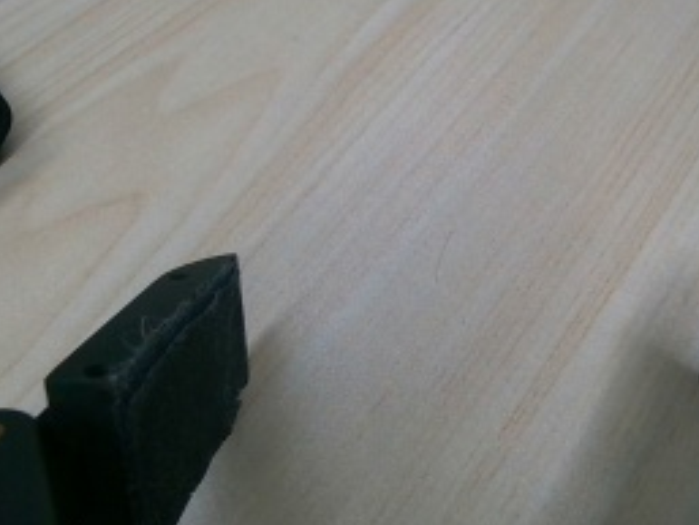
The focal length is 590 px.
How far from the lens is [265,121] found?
5.30 inches

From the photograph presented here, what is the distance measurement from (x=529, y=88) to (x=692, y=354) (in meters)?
0.069

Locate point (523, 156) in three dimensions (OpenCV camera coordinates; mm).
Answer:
(38, -23, 124)

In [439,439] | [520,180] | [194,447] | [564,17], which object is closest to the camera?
[194,447]

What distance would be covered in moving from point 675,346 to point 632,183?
36mm

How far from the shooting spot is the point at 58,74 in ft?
0.480

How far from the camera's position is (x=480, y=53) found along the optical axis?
0.138 meters

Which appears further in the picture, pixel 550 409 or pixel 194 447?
pixel 550 409

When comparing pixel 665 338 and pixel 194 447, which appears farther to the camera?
pixel 665 338

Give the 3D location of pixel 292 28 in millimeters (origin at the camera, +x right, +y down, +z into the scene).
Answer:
(-14, -58, 147)

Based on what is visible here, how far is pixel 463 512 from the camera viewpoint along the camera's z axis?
3.69 inches

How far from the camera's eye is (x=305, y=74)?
0.140 metres

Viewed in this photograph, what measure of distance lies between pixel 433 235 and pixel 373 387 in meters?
0.033

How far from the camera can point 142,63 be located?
0.478 feet

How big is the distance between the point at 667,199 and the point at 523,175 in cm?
3.0

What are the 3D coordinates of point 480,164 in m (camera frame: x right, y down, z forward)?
(0.028, -0.021, 0.124)

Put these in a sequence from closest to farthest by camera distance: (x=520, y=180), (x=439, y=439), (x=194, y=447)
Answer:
1. (x=194, y=447)
2. (x=439, y=439)
3. (x=520, y=180)

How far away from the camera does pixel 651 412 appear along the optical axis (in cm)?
9.7

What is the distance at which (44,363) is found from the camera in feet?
0.371

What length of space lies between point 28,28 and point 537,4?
0.128 m

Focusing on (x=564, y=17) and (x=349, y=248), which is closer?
(x=349, y=248)

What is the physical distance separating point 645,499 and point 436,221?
0.062 meters

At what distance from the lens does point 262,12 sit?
151 mm
